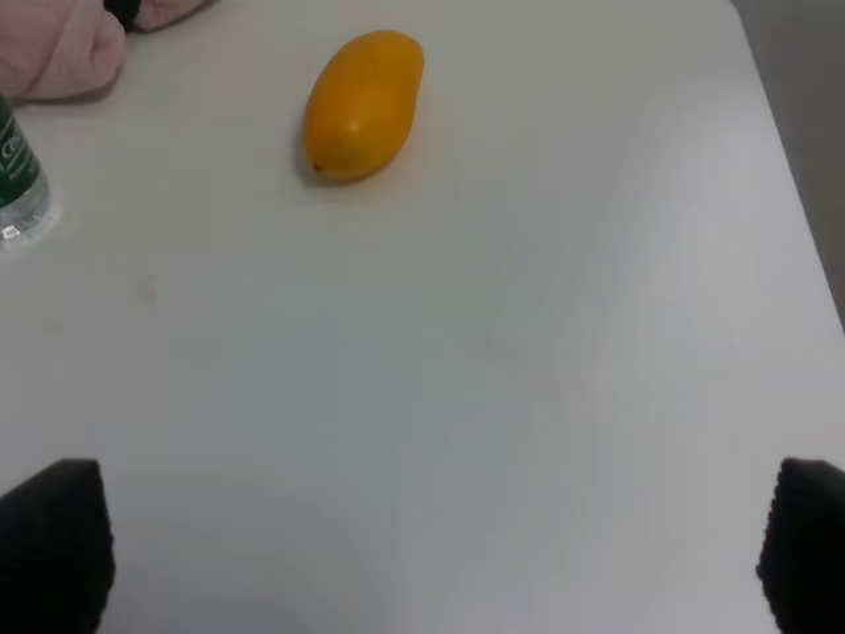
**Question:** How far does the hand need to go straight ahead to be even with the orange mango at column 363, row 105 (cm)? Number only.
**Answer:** 37.9

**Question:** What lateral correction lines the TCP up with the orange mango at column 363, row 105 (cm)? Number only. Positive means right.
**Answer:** -3.6

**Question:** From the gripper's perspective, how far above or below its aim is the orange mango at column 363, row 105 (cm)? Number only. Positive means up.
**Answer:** 1.3

